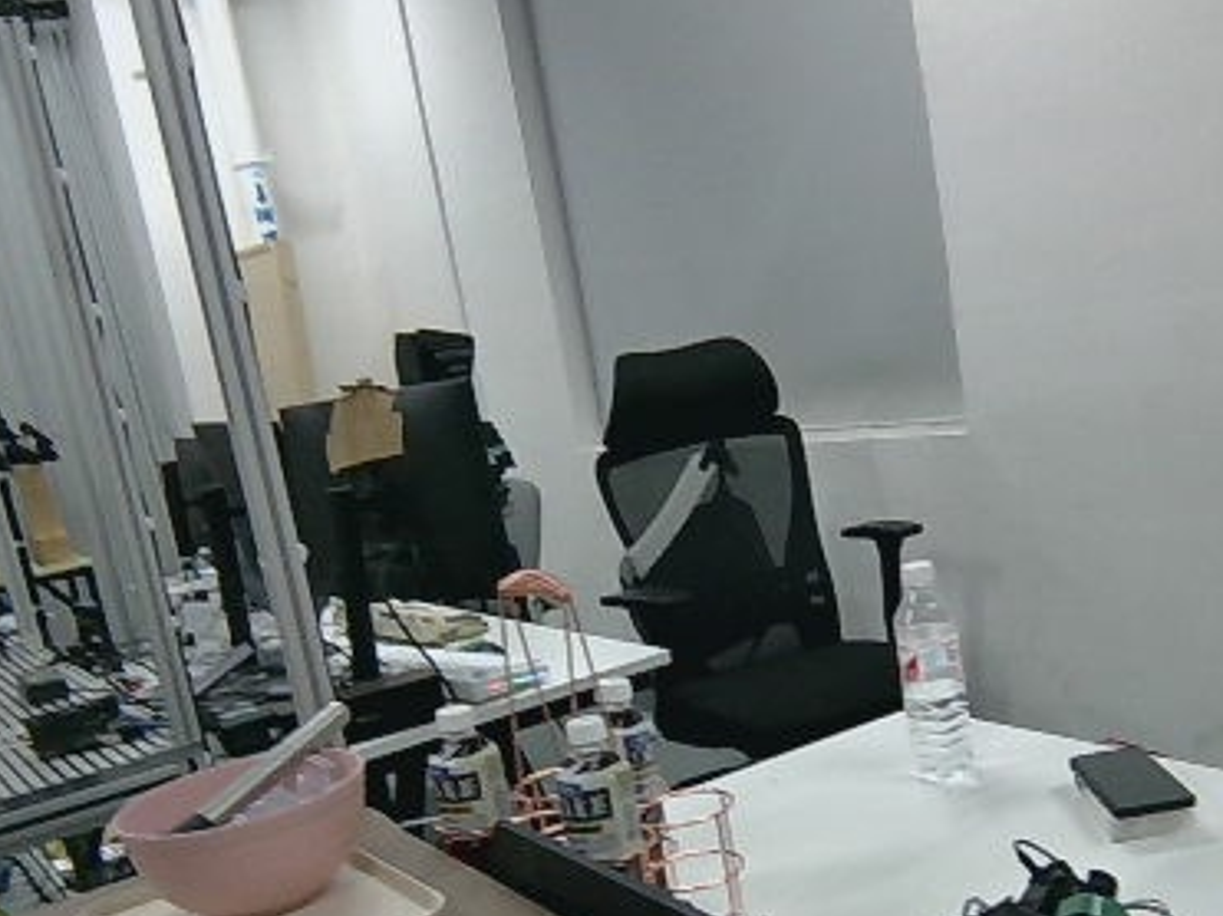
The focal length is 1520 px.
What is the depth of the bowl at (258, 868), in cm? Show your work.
Physical span ~ 16.9 cm
Edges: (134, 858), (359, 821)
Span in pixels = sqrt((359 - 134)**2 + (858 - 821)**2) = 228 px
Depth = focal length * physical span / span in pixels = 1520 * 16.9 / 228 = 112.7 cm
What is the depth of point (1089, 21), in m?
2.828
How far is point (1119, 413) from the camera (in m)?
3.040
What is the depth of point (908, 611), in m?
1.551
